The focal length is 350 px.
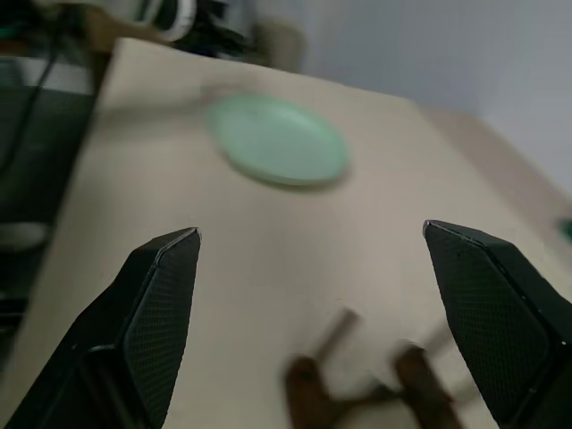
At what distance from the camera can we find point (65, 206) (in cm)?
30.6

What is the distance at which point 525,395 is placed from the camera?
0.206ft

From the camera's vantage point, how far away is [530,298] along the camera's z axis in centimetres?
6.3

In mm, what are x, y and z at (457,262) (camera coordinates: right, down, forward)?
(43, 12, 85)

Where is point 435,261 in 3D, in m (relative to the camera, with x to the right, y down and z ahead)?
(0.043, 0.013, 0.098)

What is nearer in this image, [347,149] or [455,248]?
[455,248]

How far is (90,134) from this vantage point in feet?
1.258

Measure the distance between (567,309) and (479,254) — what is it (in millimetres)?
18

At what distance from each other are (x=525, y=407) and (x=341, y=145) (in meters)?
0.474

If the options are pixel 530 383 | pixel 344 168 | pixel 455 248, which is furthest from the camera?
pixel 344 168

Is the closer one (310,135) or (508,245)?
(508,245)

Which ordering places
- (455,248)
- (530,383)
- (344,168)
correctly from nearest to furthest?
(530,383) → (455,248) → (344,168)

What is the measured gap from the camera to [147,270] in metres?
0.069

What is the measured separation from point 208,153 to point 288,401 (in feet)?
0.908

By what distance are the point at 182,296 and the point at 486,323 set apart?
68mm

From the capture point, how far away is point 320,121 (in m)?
0.547

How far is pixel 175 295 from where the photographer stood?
0.261 ft

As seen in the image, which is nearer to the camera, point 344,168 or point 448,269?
point 448,269

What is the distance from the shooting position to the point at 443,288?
0.093m

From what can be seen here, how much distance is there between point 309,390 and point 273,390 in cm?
2.4

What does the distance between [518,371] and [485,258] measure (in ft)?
0.071

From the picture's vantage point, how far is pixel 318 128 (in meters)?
0.527

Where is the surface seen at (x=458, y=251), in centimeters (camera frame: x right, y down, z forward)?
(4.2, 0.9, 8.4)
